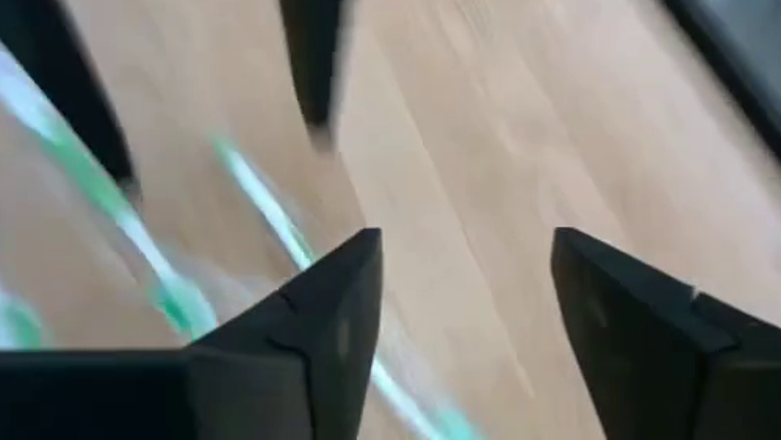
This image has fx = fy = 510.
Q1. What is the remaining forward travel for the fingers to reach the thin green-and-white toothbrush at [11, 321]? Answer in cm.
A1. 5.1cm

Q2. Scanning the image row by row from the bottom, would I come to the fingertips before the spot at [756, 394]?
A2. no

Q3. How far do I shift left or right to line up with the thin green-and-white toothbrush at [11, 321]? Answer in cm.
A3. left by 15.7cm

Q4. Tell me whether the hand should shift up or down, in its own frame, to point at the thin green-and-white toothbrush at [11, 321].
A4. down

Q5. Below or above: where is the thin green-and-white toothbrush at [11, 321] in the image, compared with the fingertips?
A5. below

